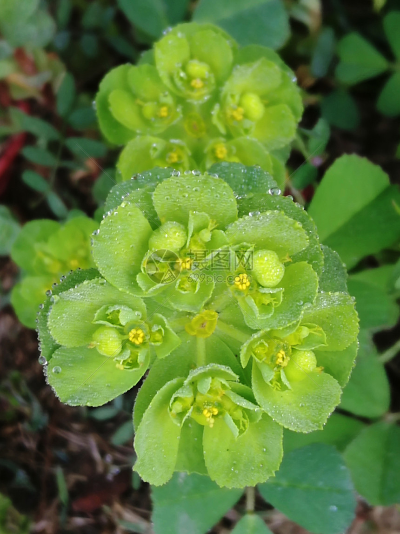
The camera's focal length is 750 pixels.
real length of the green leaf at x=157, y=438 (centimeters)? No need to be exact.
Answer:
1 cm
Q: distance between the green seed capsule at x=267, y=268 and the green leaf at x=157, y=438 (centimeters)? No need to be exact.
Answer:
2 cm
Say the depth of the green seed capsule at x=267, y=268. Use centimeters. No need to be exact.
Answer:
8 cm
